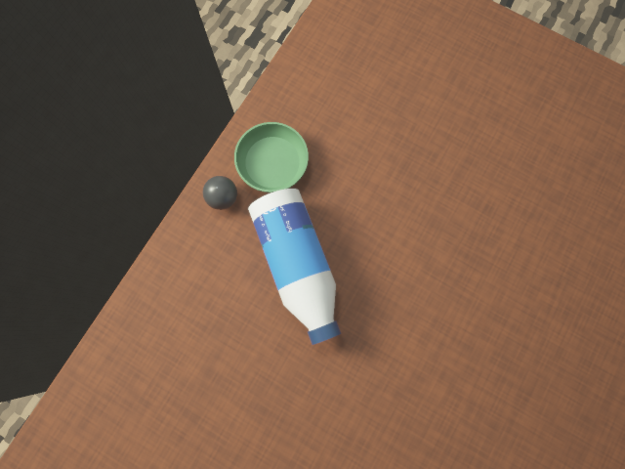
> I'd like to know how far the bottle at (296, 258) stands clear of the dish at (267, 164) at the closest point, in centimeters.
0.9 centimetres
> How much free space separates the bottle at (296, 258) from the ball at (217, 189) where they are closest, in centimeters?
2.1 centimetres
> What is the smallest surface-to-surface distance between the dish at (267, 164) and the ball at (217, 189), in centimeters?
0.9 centimetres
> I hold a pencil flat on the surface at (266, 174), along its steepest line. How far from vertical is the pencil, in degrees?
90°
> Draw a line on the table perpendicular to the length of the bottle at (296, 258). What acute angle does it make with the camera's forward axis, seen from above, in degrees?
69°
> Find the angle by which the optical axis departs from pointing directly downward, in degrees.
12°
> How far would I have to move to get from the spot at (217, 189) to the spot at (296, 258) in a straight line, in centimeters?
11.1 centimetres
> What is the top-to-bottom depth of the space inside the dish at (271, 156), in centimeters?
1.6 centimetres
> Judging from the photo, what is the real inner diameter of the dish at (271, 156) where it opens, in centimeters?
7.4 centimetres
